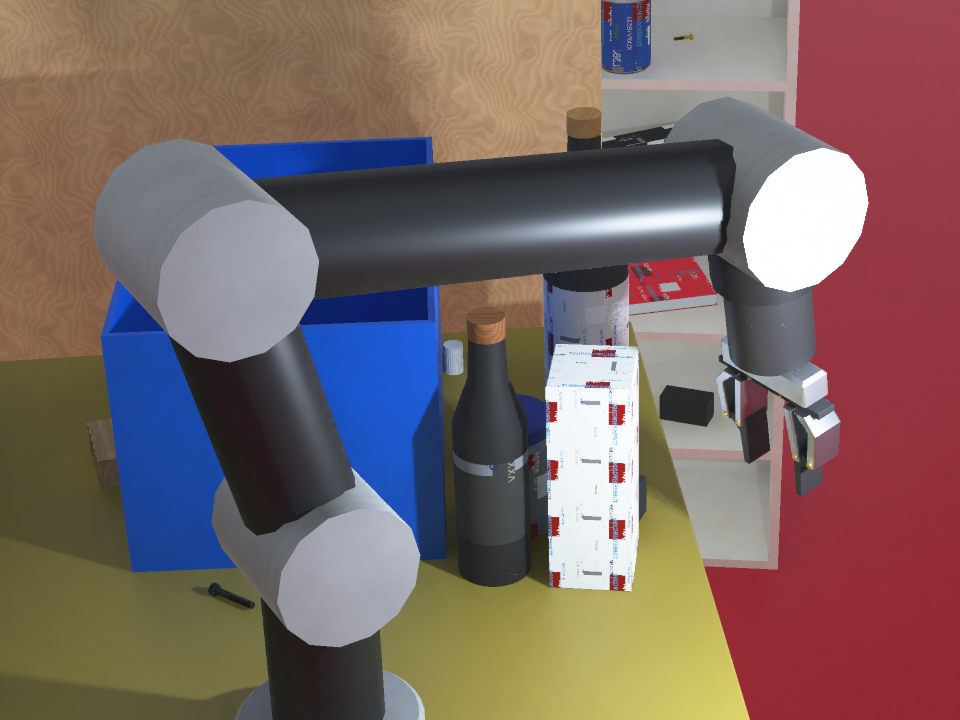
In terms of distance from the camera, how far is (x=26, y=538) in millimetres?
1806

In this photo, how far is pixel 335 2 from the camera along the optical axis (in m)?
2.27

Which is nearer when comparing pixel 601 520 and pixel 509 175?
pixel 509 175

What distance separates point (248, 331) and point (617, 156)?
29.2 centimetres

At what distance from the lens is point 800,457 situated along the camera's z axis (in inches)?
62.66

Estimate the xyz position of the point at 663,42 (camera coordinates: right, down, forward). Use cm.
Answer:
(26.8, -46.3, 310.0)

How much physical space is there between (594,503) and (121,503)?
0.44 m

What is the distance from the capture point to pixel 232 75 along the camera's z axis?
2.30 metres

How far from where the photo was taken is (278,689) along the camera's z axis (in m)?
1.48

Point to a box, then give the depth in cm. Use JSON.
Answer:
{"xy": [592, 466], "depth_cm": 165.5}

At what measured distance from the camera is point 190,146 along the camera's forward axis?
1330mm

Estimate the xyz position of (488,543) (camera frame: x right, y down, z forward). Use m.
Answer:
(0.007, 0.147, 1.699)

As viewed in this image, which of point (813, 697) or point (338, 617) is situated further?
point (813, 697)

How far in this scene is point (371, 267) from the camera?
1.33 metres

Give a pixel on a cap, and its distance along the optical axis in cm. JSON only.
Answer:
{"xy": [453, 357], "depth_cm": 202.6}

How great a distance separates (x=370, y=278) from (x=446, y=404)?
65.7 centimetres

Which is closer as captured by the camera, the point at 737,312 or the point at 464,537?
the point at 737,312

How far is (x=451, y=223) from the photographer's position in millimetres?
1347

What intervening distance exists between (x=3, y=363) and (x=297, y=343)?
0.82 metres
